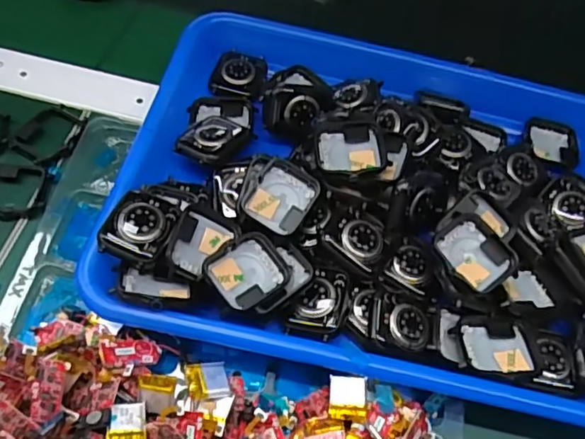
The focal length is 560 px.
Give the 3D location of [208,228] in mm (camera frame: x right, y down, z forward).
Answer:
(-48, 5, 318)

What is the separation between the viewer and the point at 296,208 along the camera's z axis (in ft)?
1.069

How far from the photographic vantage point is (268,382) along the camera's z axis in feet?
0.987

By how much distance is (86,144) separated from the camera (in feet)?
1.222

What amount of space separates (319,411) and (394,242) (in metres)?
0.105

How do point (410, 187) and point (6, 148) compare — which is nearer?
point (410, 187)

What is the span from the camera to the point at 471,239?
0.320 metres

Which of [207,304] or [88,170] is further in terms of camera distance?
[88,170]

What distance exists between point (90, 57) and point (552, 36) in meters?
1.567

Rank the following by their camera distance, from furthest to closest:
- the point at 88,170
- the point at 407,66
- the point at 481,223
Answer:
the point at 407,66
the point at 88,170
the point at 481,223

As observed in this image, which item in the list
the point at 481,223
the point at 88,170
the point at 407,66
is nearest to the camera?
the point at 481,223

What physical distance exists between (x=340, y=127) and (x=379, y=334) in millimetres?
127

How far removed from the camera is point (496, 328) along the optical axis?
0.312 metres

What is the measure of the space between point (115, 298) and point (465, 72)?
1.011 ft

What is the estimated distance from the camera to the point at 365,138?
34.3cm

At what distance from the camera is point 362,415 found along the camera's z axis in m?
0.275

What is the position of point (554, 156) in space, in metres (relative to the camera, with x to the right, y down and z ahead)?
(0.189, -0.046, 0.402)

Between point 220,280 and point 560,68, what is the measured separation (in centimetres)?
206.3

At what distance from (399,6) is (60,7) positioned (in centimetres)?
97.0

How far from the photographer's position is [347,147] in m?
0.343

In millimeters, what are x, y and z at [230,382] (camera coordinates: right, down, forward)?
(-32, 85, 291)

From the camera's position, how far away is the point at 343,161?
33.8 cm

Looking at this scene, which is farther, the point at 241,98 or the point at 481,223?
the point at 241,98
